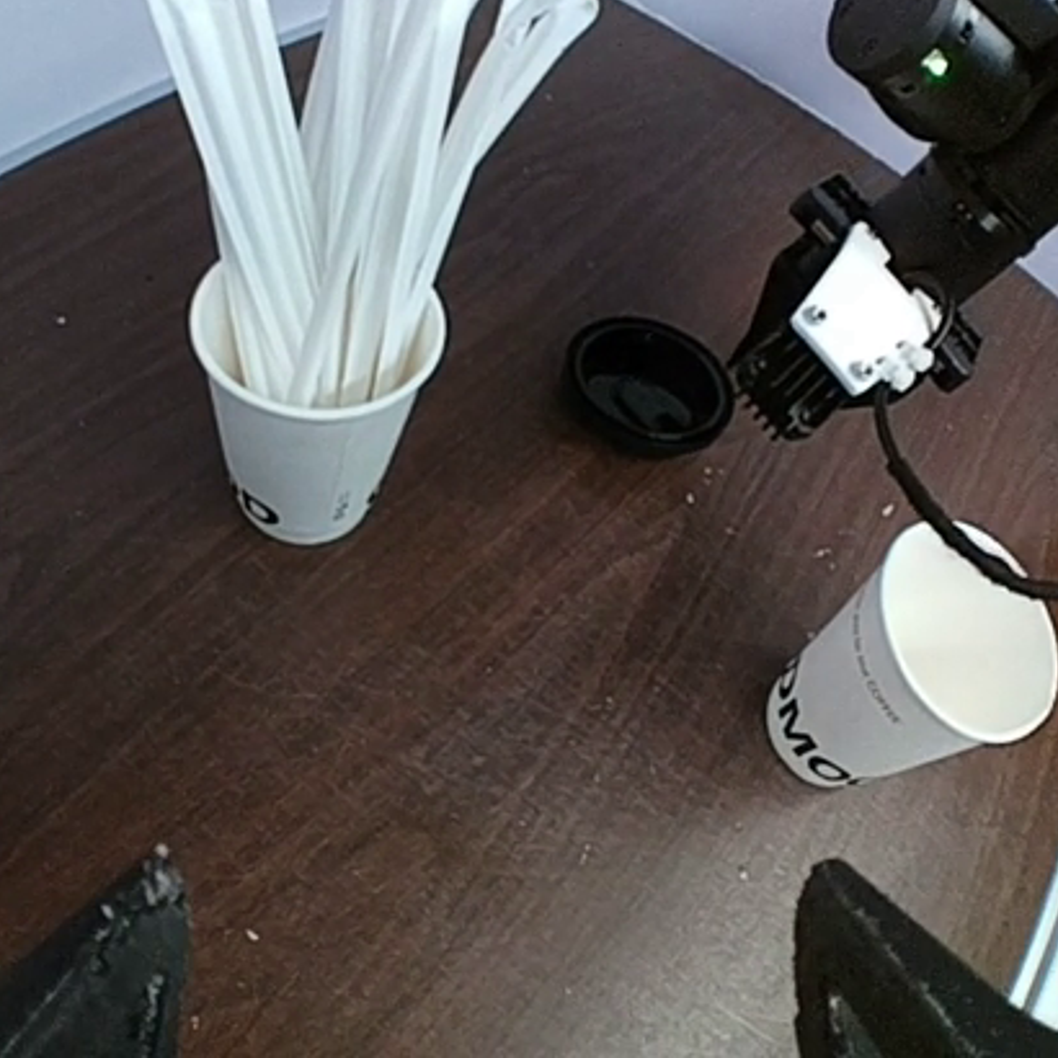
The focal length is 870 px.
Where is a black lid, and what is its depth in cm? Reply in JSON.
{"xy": [648, 388], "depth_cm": 45.3}
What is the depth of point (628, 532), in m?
0.403
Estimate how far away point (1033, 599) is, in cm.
29.3
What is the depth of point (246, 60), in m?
0.233
